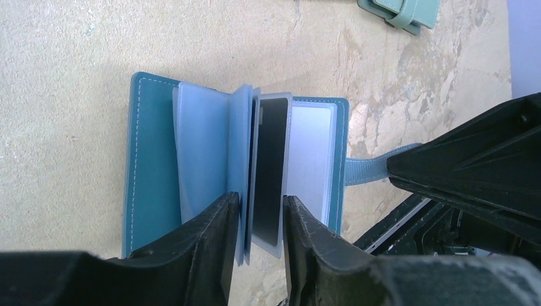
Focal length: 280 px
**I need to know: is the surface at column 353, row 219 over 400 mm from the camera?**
nope

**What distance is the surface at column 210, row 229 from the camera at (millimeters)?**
about 91 mm

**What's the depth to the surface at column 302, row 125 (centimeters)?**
about 19.1 cm

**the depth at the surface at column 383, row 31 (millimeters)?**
about 286 mm

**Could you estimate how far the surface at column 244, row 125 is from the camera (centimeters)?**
about 13.9 cm

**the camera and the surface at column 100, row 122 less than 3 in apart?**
nope

